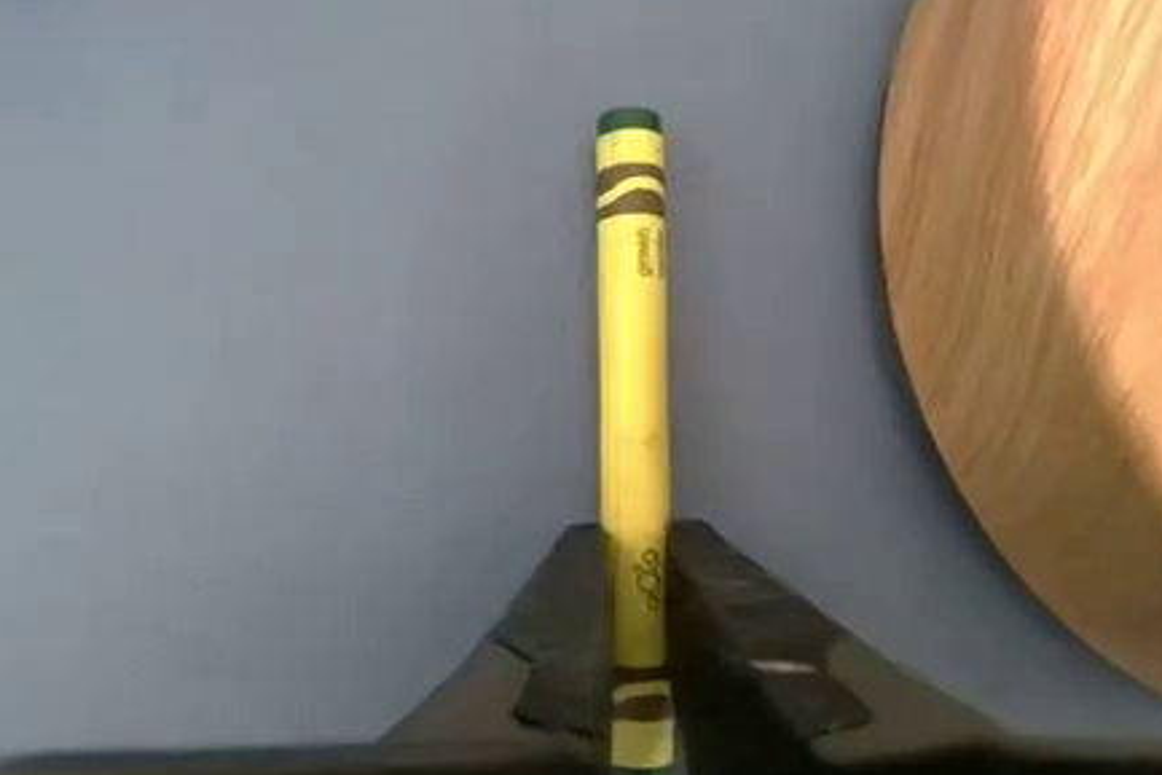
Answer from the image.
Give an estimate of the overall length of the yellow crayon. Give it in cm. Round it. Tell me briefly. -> Best guess, 7 cm.
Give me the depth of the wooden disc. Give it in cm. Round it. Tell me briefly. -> Around 7 cm.
